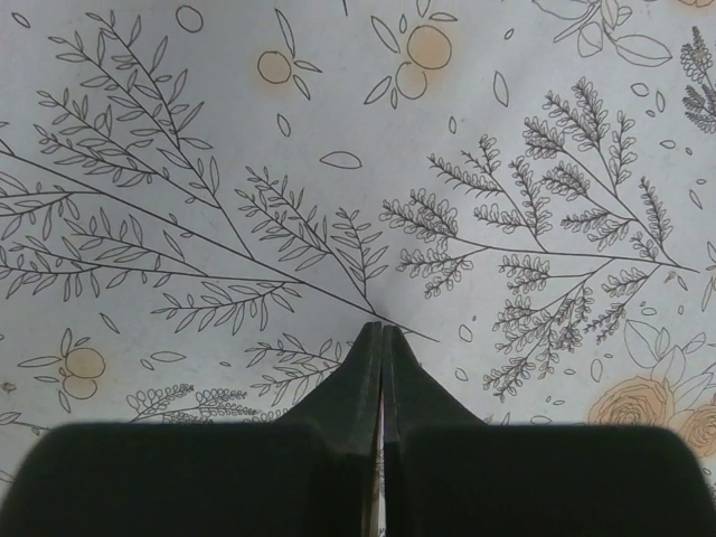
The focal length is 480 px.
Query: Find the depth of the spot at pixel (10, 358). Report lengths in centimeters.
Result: 13.7 cm from the camera.
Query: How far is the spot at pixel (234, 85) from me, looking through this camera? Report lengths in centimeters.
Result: 12.7 cm from the camera.
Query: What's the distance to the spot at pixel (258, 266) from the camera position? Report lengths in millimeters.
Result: Maybe 141 mm.
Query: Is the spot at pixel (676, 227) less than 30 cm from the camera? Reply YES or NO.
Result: YES
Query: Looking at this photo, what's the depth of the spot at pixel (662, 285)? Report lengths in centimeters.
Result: The depth is 16.6 cm.
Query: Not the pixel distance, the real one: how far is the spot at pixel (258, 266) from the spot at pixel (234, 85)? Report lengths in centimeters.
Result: Approximately 4.9 cm.
